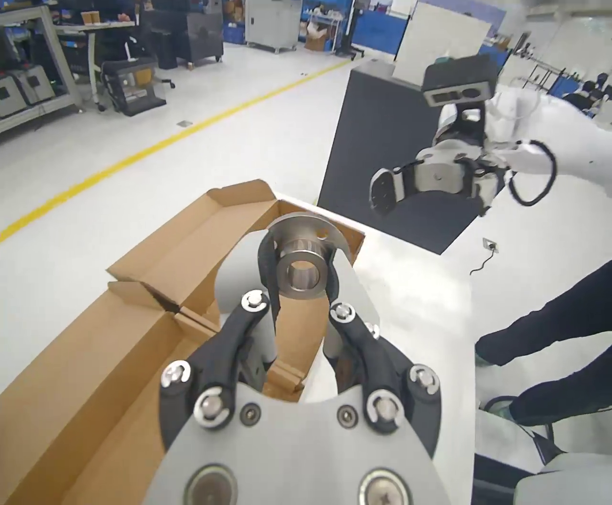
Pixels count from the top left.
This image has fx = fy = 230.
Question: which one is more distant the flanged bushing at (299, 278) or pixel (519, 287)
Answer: Pixel (519, 287).

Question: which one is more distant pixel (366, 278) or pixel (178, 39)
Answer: Pixel (178, 39).

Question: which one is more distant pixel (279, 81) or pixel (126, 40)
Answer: Pixel (279, 81).

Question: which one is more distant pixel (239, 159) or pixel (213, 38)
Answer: Pixel (213, 38).

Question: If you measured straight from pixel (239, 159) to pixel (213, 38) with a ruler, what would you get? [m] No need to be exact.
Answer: Around 3.3 meters.

